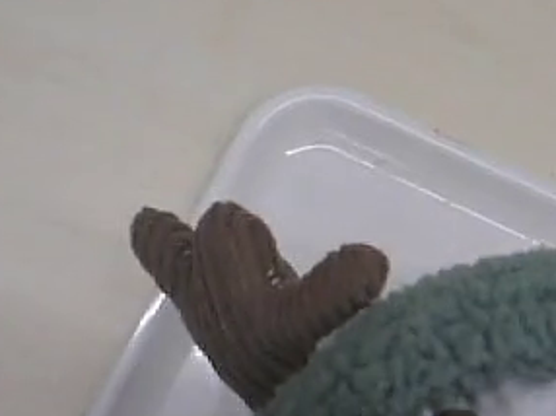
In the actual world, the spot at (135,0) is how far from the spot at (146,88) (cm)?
~3.4cm
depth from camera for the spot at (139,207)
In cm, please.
~33.8cm
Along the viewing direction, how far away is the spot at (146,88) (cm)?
~34.9cm
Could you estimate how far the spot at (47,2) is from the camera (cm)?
~36.2cm
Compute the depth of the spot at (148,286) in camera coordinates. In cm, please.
~33.2cm
